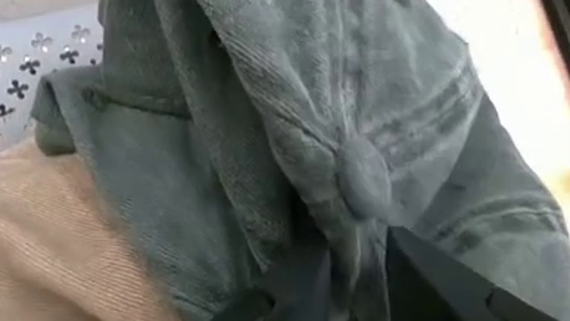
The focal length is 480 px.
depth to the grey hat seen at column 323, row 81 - 4 in
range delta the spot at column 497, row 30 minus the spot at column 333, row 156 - 20 in
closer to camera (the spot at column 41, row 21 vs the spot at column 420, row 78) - the spot at column 420, row 78
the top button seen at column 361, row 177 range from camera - 4 in
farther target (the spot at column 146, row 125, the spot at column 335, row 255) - the spot at column 146, row 125
